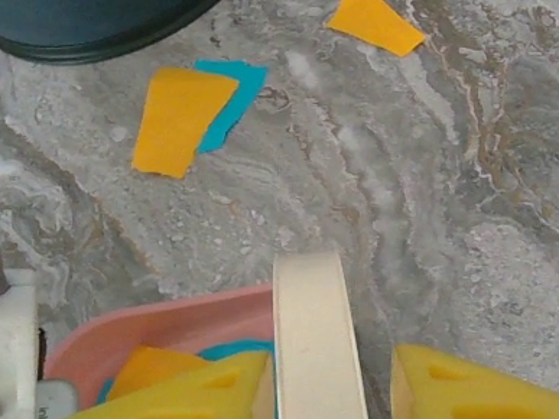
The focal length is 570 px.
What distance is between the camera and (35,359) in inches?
6.05

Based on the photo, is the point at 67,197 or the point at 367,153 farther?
the point at 67,197

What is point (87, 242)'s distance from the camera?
0.313m

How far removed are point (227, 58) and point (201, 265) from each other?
0.431ft

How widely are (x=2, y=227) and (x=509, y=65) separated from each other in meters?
0.295

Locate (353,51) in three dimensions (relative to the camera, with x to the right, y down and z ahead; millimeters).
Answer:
(43, -92, 320)

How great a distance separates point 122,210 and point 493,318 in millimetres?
198

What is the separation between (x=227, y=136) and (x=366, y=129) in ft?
0.256

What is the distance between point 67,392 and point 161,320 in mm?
104

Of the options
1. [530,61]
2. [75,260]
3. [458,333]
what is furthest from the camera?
[75,260]

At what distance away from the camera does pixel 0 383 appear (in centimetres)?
15.1

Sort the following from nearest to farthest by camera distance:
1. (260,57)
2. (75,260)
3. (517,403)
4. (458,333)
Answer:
(517,403), (458,333), (75,260), (260,57)

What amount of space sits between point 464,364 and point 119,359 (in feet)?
0.715

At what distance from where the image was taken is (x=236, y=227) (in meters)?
0.293

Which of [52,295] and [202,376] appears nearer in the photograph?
[202,376]

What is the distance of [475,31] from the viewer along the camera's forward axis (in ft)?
0.997

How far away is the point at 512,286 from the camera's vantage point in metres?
0.244

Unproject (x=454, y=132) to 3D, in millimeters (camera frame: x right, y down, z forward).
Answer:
(90, -40, 282)

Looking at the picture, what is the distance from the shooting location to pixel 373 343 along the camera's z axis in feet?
0.825

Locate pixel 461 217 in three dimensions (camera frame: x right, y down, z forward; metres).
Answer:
(0.086, 0.004, 0.263)

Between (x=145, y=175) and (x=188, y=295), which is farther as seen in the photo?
(x=145, y=175)

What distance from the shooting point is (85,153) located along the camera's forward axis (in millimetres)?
339

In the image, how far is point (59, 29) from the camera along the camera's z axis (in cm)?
35.0
